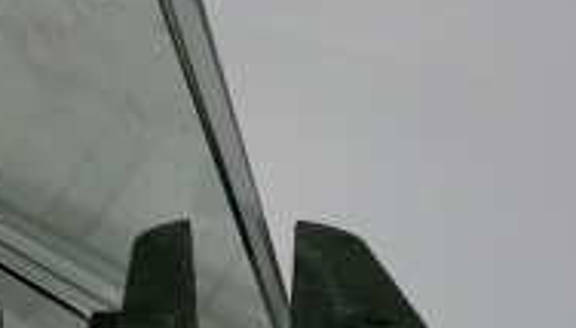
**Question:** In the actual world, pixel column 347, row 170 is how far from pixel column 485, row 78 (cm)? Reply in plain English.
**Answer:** As the crow flies, pixel column 347, row 170 to pixel column 485, row 78 is 8.4 cm.

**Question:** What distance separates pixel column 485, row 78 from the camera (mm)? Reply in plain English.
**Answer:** From the lens, pixel column 485, row 78 is about 316 mm away.

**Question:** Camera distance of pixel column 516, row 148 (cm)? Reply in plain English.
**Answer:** From the lens, pixel column 516, row 148 is about 28.0 cm away.

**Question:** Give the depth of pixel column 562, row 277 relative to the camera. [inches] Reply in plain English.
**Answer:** The range from the camera to pixel column 562, row 277 is 9.1 in.

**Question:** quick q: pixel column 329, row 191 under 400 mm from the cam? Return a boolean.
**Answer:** true

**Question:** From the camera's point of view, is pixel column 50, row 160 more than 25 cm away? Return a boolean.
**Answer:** false

